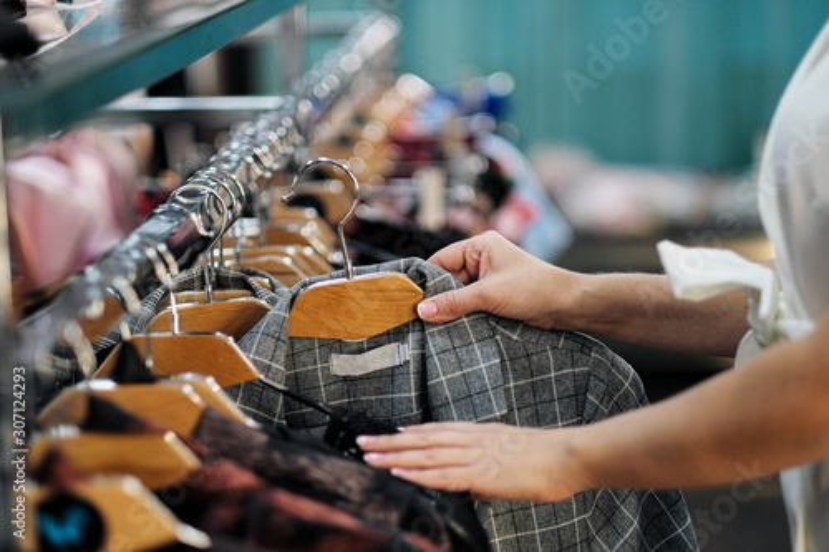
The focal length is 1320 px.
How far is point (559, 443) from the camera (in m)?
1.120
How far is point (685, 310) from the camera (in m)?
1.350
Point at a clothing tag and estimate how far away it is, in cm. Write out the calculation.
Pixel: (370, 360)
Edges: (332, 368), (408, 352)
Span in the image = √((408 - 332)² + (368 - 352)²) = 78 px
Physical span ≈ 7.6 cm
Distance from the camera = focal length · physical span / span in the image = 1320 · 7.6 / 78 = 128.6 cm
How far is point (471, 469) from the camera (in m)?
1.114
